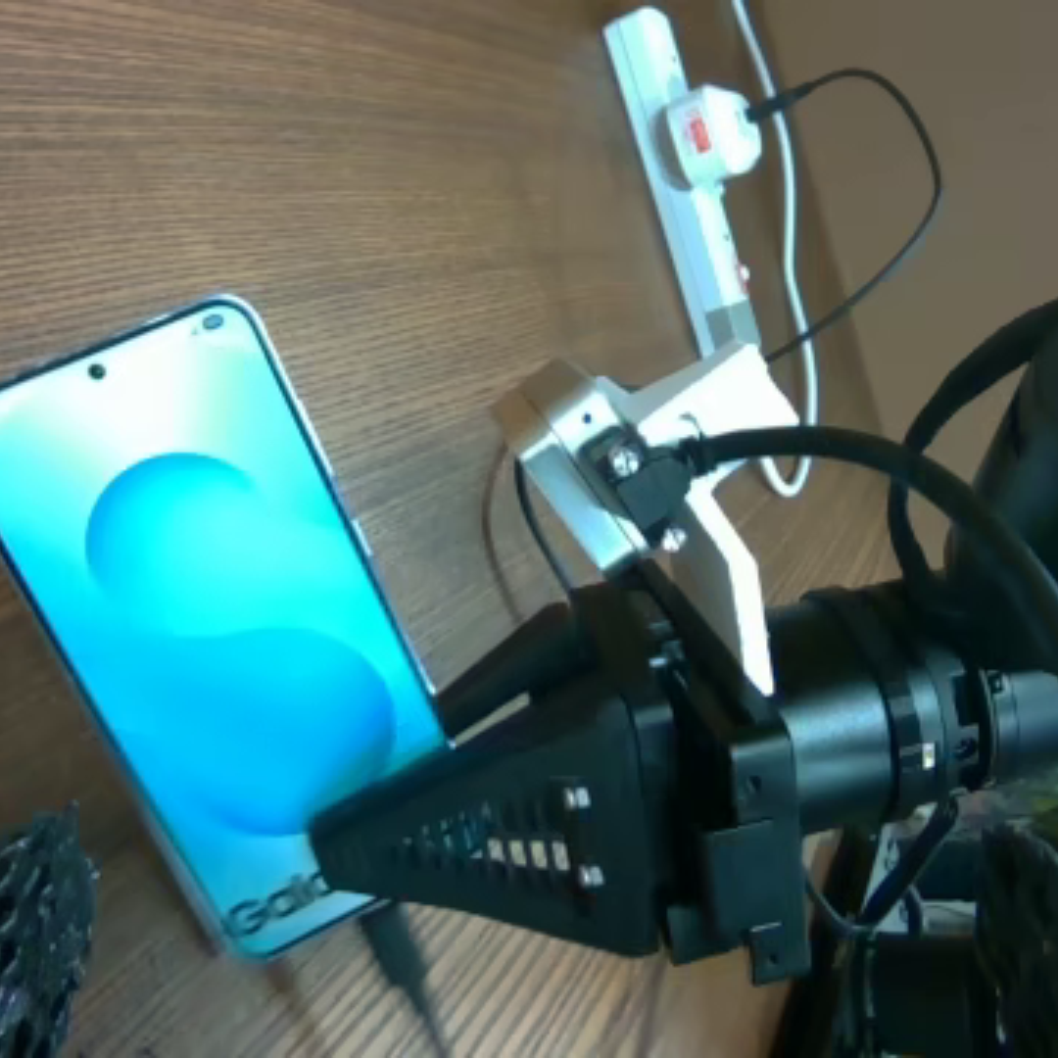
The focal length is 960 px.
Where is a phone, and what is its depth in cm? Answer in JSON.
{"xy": [183, 636], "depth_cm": 19.8}
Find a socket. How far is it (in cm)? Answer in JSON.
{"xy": [645, 60], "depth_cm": 53.5}
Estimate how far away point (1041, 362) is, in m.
0.177
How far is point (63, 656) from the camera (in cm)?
19.3
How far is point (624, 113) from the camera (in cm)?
53.4
